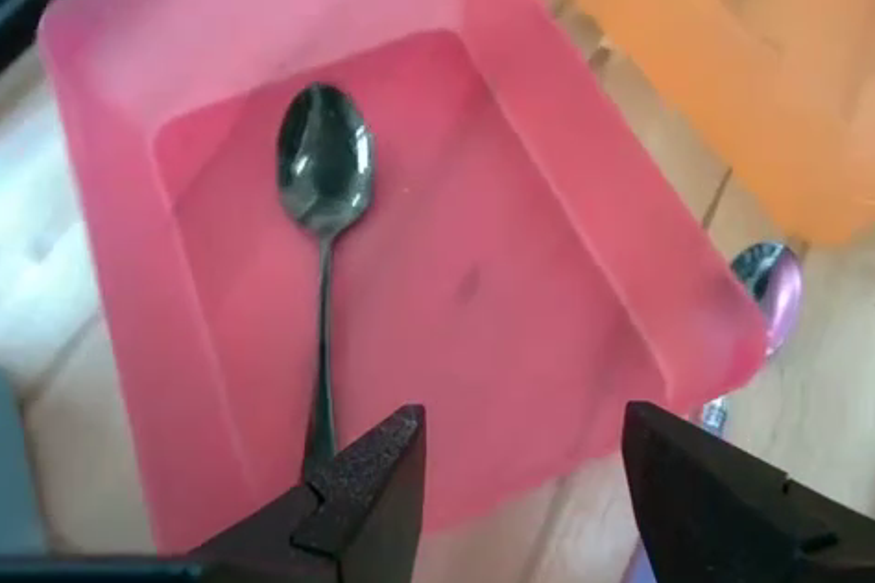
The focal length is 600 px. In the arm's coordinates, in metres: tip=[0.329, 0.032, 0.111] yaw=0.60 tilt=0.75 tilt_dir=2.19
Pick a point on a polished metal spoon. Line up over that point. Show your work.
Polished metal spoon: at (765, 264)
Going straight down, the gripper lands at: (504, 504)
Offset right in the image ≈ 0.105 m
Offset up in the image ≈ 0.089 m
Image right, in the arm's axes = (cos(yaw), sin(yaw)) = (cos(0.60), sin(0.60)) = (0.825, 0.565)
Image up, in the arm's axes = (-sin(yaw), cos(yaw)) = (-0.565, 0.825)
Move = offset right × image right + offset up × image up = 0.105 × (0.825, 0.565) + 0.089 × (-0.565, 0.825) = (0.036, 0.133) m
New position = tip + move = (0.329, 0.032) + (0.036, 0.133) = (0.365, 0.165) m
Length of the move = √(0.036² + 0.133²) = 0.138 m
Lined up already (within 0.02 m)? 0.138 ≥ 0.02, so no
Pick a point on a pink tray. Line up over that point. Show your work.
Pink tray: at (538, 305)
Going straight down, the gripper lands at: (504, 504)
Offset right in the image ≈ 0.015 m
Offset up in the image ≈ 0.082 m
Image right, in the arm's axes = (cos(yaw), sin(yaw)) = (cos(0.60), sin(0.60)) = (0.825, 0.565)
Image up, in the arm's axes = (-sin(yaw), cos(yaw)) = (-0.565, 0.825)
Move = offset right × image right + offset up × image up = 0.015 × (0.825, 0.565) + 0.082 × (-0.565, 0.825) = (-0.034, 0.076) m
New position = tip + move = (0.329, 0.032) + (-0.034, 0.076) = (0.295, 0.108) m
Length of the move = √((-0.034)² + 0.076²) = 0.083 m
Lined up already (within 0.02 m)? 0.083 ≥ 0.02, so no
